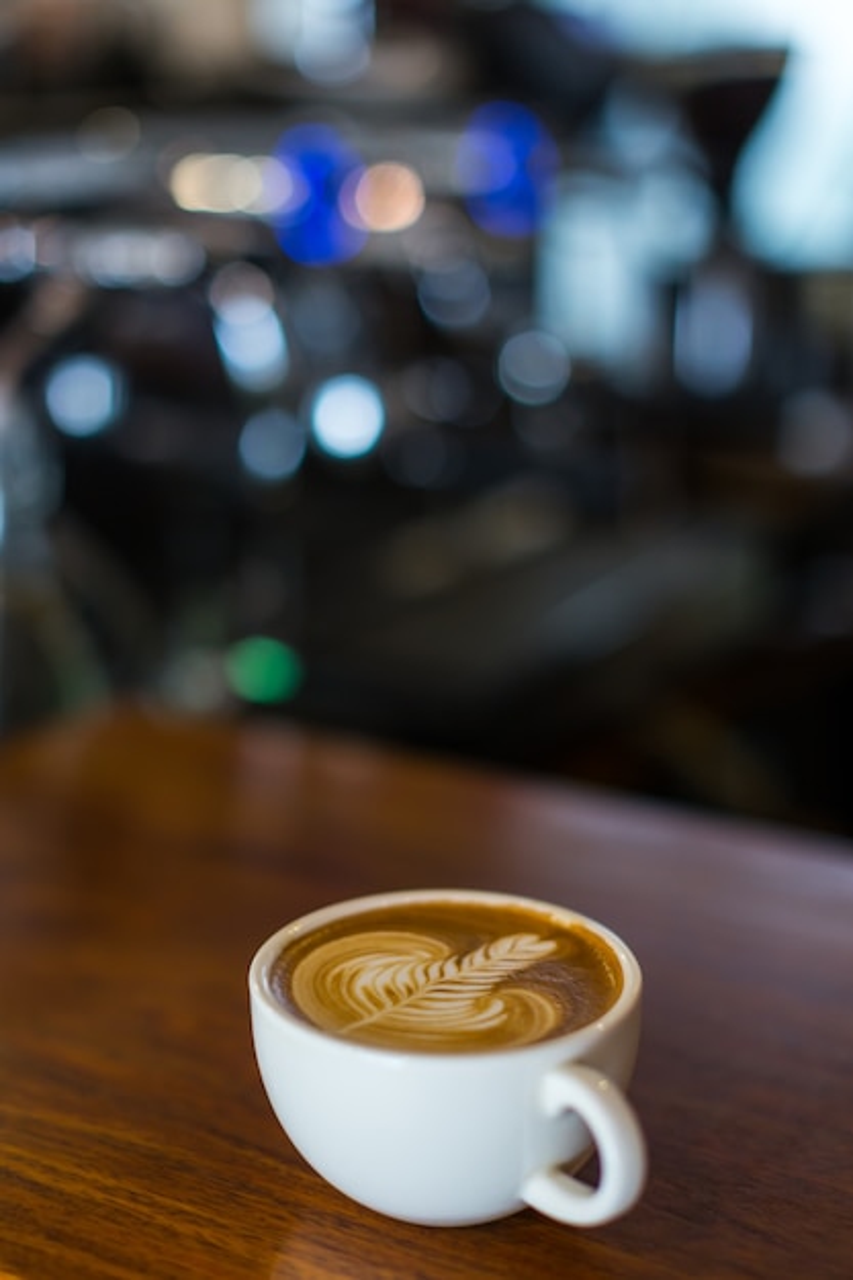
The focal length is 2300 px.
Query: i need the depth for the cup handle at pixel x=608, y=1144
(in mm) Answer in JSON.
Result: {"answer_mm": 532}
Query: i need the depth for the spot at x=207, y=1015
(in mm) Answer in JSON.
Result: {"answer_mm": 725}
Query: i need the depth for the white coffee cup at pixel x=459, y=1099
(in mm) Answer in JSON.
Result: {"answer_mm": 550}
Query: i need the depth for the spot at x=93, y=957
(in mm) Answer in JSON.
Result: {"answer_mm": 772}
